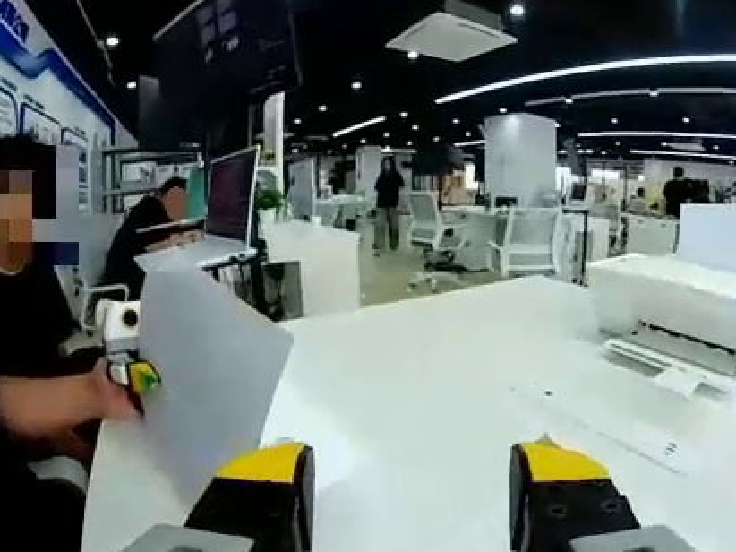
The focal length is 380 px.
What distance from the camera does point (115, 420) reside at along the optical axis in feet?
1.356

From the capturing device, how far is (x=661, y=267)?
56.8 centimetres

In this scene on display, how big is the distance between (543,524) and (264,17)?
0.914m

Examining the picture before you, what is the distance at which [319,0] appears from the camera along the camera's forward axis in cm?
269.2

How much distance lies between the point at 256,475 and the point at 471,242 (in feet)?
13.434

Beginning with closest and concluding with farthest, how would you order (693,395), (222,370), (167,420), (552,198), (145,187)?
1. (222,370)
2. (167,420)
3. (693,395)
4. (145,187)
5. (552,198)

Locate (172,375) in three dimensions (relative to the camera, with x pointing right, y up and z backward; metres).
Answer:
(-0.184, -0.091, -0.311)

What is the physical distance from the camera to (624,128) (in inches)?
175.46

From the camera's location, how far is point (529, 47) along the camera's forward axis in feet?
11.085

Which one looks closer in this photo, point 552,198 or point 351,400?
point 351,400

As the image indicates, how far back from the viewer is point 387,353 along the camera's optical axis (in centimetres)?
64.5

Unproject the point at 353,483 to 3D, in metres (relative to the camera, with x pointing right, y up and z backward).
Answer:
(-0.019, -0.207, -0.339)

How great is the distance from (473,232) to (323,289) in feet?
7.212

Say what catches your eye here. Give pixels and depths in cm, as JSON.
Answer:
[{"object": "white table", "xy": [427, 380], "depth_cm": 54.5}, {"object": "white printer", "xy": [688, 312], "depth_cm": 47.7}]

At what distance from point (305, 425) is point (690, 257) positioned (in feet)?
2.878

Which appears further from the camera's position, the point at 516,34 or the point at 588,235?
the point at 588,235

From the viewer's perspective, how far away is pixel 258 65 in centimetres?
73.9

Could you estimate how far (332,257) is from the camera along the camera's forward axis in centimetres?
232.2
